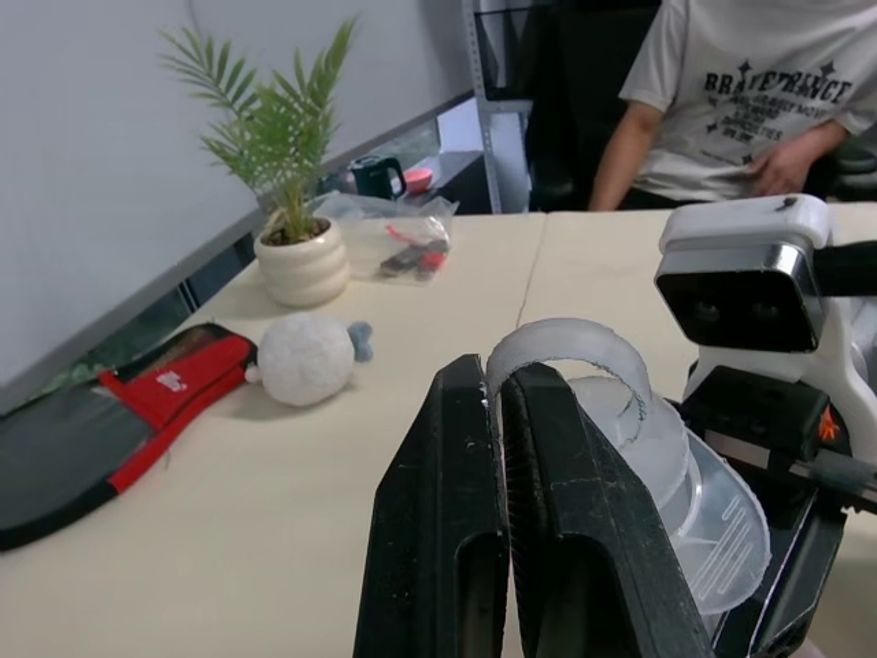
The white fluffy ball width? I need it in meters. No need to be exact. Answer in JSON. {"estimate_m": 0.08}
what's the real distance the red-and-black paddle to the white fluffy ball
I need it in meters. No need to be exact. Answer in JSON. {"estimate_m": 0.17}
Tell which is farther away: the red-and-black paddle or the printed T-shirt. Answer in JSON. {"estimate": "printed T-shirt"}
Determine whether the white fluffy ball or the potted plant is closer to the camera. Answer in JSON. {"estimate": "white fluffy ball"}
